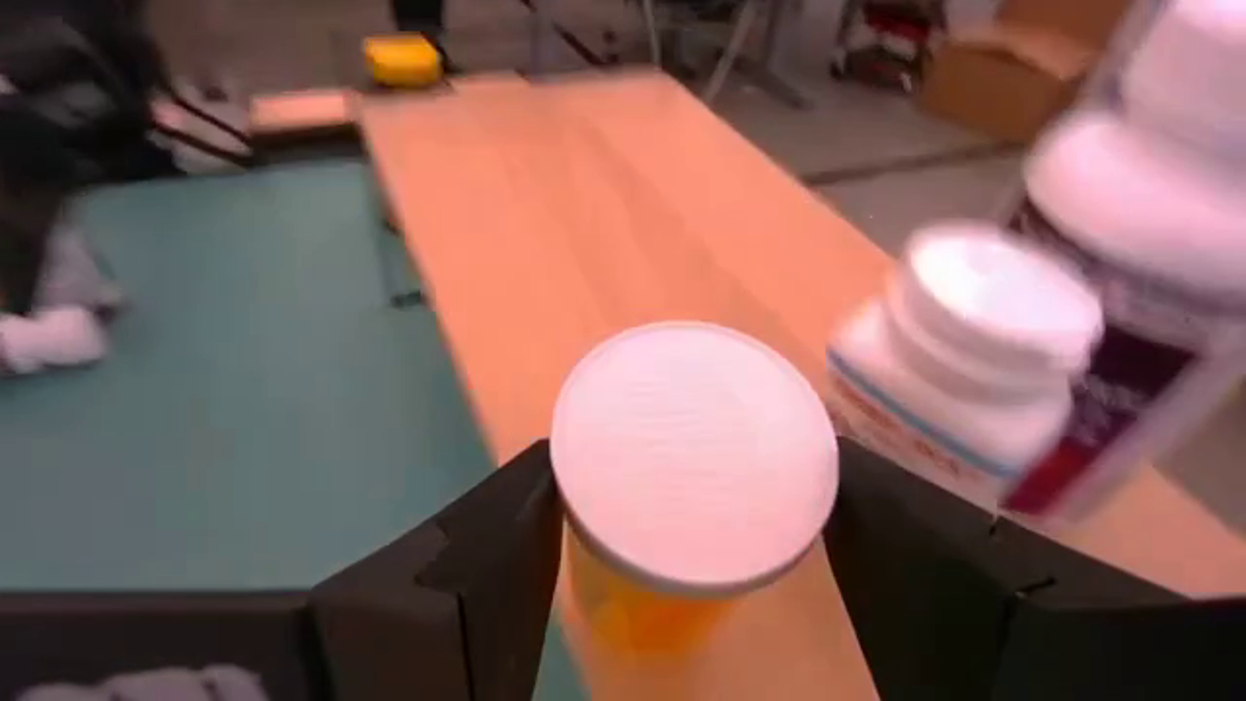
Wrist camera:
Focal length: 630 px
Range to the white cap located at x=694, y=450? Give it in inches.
~3.6 inches

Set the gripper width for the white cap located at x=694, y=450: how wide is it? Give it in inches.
~1.7 inches

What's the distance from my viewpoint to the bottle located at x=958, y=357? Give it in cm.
~12.3 centimetres

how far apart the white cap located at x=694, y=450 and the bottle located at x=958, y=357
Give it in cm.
~6.5 centimetres

